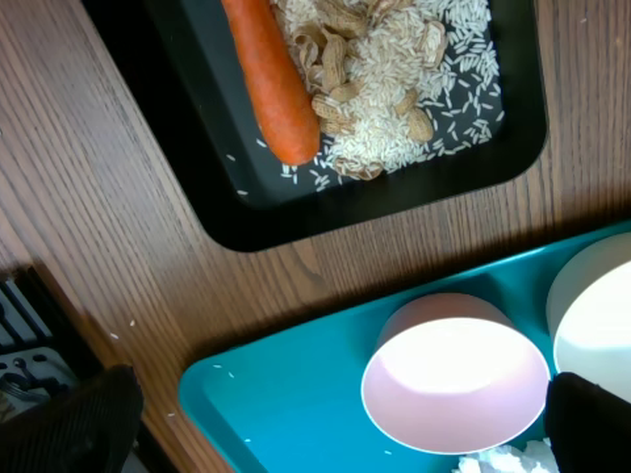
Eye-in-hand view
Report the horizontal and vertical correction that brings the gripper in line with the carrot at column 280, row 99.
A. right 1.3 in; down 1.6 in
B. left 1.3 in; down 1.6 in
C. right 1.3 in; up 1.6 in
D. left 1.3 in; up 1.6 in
D

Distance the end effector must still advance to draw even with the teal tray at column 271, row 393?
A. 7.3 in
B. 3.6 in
A

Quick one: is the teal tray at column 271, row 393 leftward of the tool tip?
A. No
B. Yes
B

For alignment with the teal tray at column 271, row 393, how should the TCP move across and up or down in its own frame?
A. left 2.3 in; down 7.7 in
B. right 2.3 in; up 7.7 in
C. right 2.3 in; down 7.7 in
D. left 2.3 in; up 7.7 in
A

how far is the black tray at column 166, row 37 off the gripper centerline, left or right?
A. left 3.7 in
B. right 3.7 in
A

